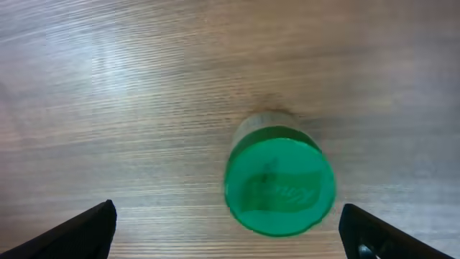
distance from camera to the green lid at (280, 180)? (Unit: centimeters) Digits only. 14
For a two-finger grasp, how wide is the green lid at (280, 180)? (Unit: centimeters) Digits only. 7
